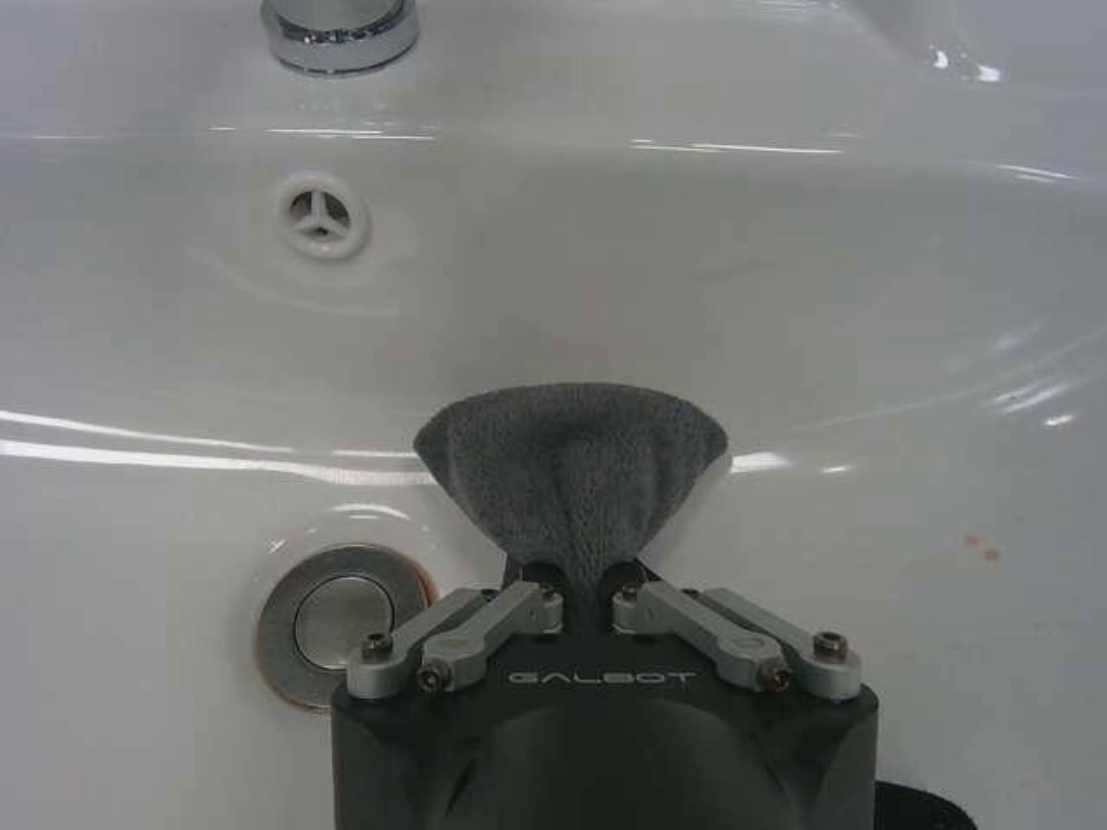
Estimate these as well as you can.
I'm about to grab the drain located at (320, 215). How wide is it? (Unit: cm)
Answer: 2.8
